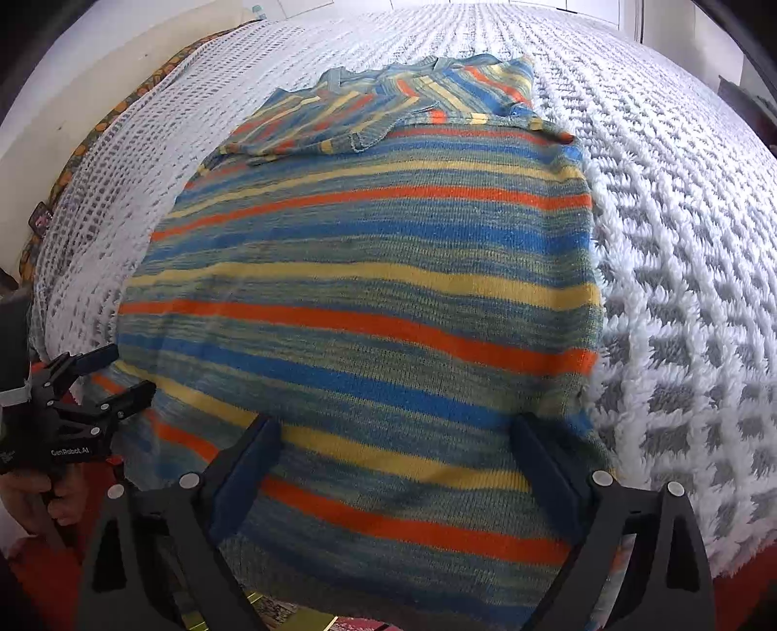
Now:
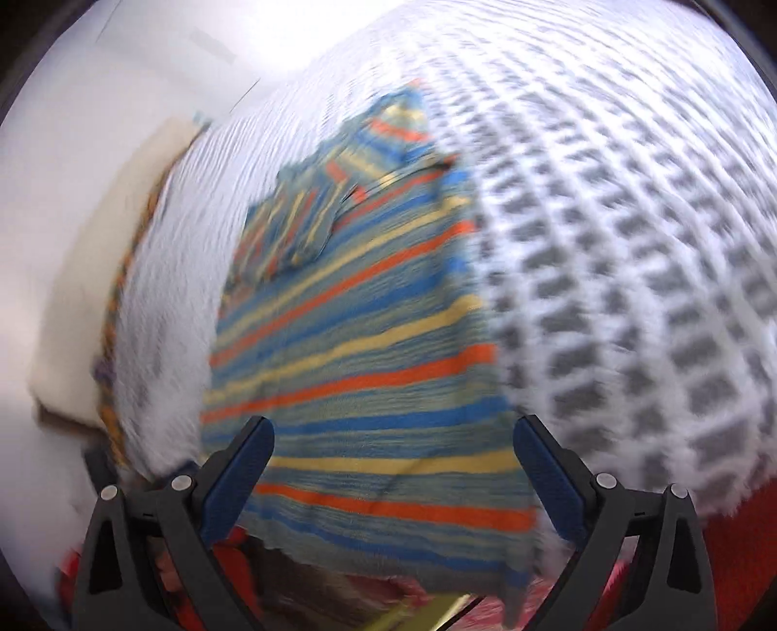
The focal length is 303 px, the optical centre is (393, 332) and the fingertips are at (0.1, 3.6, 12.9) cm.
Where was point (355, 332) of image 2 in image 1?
[400, 255]
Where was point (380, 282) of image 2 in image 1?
[457, 208]
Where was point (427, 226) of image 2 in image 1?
[534, 180]
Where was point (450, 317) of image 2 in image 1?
[564, 301]
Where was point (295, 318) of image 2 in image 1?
[299, 207]
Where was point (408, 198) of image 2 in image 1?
[505, 144]
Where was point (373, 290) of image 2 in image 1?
[445, 214]
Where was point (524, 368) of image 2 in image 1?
[626, 389]
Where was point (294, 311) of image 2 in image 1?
[300, 200]
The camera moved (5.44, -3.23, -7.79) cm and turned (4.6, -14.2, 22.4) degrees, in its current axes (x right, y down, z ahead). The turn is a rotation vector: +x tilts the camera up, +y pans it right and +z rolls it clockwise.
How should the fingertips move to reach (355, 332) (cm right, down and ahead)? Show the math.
In image 1: (400, 255)
Lens distortion: small
Without the rotation = (400, 255) rotated by (-4.6, 14.2, -22.4) degrees = (448, 267)
Disparity in x = 448 − 355 = 93 px
Pixels from centre = 448 − 393 = 55 px
Depth = (focal length × move right − pixels from centre × move ahead) / disparity = (303 × 5.44 − 55 × (-7.79)) / 93 = (1648.32 − (-428.45)) / 93 = 2076.77 / 93 = 22.3 cm
Right of the camera = (x − centre x) × depth / focal length = (355 − 393) × 22.3 / 303 = -2.8 cm
Down from the camera = (y − centre y) × depth / focal length = (332 − 332) × 22.3 / 303 = 0.0 cm
Offset = (right, down, depth) − fingertips = (-2.8, 0.0, 22.3) − (0.1, 3.6, 12.9) = (-2.9, -3.6, 9.4) cm
Is that point where the fingertips would close? no
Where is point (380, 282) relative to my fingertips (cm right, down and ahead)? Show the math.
In image 1: (457, 208)
Lens distortion: small
Without the rotation = (457, 208) rotated by (-4.6, 14.2, -22.4) degrees = (484, 198)
Disparity in x = 484 − 380 = 104 px
Pixels from centre = 484 − 393 = 91 px
Depth = (focal length × move right − pixels from centre × move ahead) / disparity = (303 × 5.44 − 91 × (-7.79)) / 104 = (1648.32 − (-708.89)) / 104 = 2357.21 / 104 = 22.7 cm
Right of the camera = (x − centre x) × depth / focal length = (380 − 393) × 22.7 / 303 = -1.0 cm
Down from the camera = (y − centre y) × depth / focal length = (282 − 332) × 22.7 / 303 = -3.7 cm
Offset = (right, down, depth) − fingertips = (-1.0, -3.7, 22.7) − (0.1, 3.6, 12.9) = (-1.1, -7.3, 9.8) cm
Is that point where the fingertips would close? no
